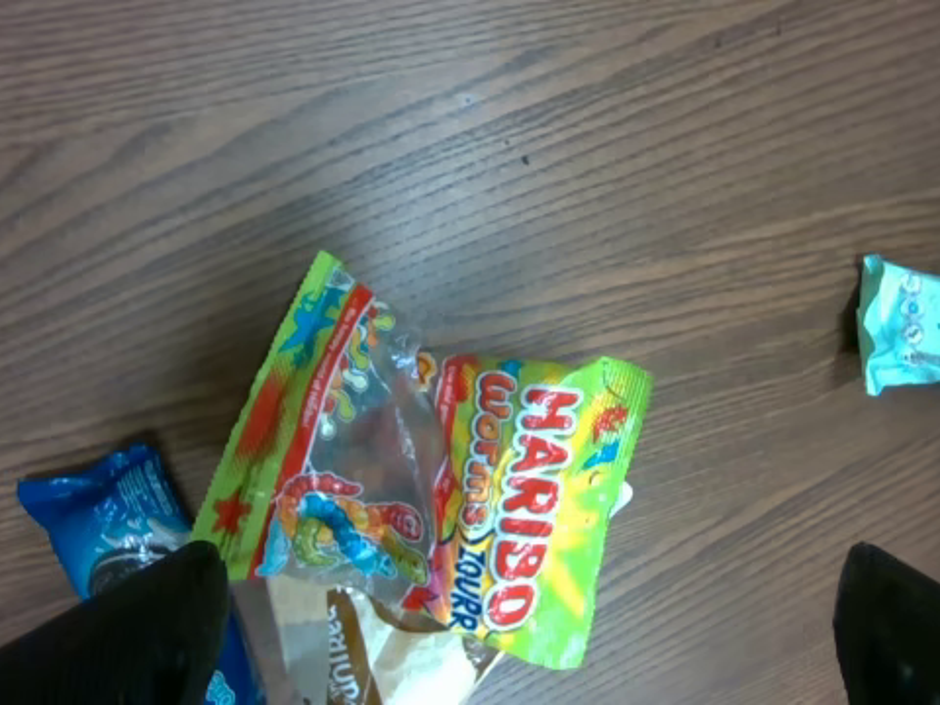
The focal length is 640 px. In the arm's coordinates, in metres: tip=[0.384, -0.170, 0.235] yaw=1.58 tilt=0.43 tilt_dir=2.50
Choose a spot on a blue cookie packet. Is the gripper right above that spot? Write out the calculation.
Blue cookie packet: at (110, 516)
Where the gripper would land: (404, 383)
Offset right in the image ≈ -0.127 m
Offset up in the image ≈ -0.060 m
Image right, in the arm's axes = (cos(yaw), sin(yaw)) = (cos(1.58), sin(1.58)) = (-0.009, 1.000)
Image up, in the arm's axes = (-sin(yaw), cos(yaw)) = (-1.000, -0.009)
Move = offset right × image right + offset up × image up = -0.127 × (-0.009, 1.000) + (-0.060) × (-1.000, -0.009) = (0.061, -0.126) m
Goal = tip + move = (0.384, -0.170) + (0.061, -0.126) = (0.445, -0.296) m
Length of the move = √(0.061² + (-0.126)²) = 0.140 m
Lined up (within 0.02 m)? 0.140 ≥ 0.02, so no
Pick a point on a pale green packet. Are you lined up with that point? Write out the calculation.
Pale green packet: at (923, 349)
Where the gripper would land: (404, 383)
Offset right in the image ≈ 0.305 m
Offset up in the image ≈ 0.006 m
Image right, in the arm's axes = (cos(yaw), sin(yaw)) = (cos(1.58), sin(1.58)) = (-0.009, 1.000)
Image up, in the arm's axes = (-sin(yaw), cos(yaw)) = (-1.000, -0.009)
Move = offset right × image right + offset up × image up = 0.305 × (-0.009, 1.000) + 0.006 × (-1.000, -0.009) = (-0.009, 0.305) m
Goal = tip + move = (0.384, -0.170) + (-0.009, 0.305) = (0.375, 0.135) m
Length of the move = √((-0.009)² + 0.305²) = 0.305 m
Lined up (within 0.02 m)? 0.305 ≥ 0.02, so no
